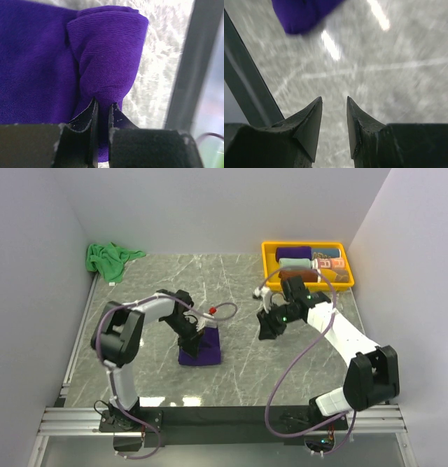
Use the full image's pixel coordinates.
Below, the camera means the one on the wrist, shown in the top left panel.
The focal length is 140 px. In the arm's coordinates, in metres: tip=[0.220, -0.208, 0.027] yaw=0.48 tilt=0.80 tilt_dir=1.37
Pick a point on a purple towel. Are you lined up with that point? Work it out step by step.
Purple towel: at (105, 52)
Going straight down, the gripper lands at: (97, 95)
Error right in the image: about -0.010 m, after correcting for the viewing angle (in raw pixels, the point is right of the landing spot)
Error up in the image: about 0.052 m
Image right, in the arm's axes = (cos(yaw), sin(yaw)) = (cos(0.48), sin(0.48)) = (0.887, 0.462)
Image up, in the arm's axes = (-sin(yaw), cos(yaw)) = (-0.462, 0.887)
Move = error right * image right + error up * image up = -0.010 * (0.887, 0.462) + 0.052 * (-0.462, 0.887) = (-0.033, 0.042) m
Goal = tip + move = (0.220, -0.208) + (-0.033, 0.042) = (0.187, -0.166) m
Length of the move = sqrt((-0.033)^2 + 0.042^2) = 0.053 m
Lined up (within 0.02 m)? 0.053 >= 0.02, so no
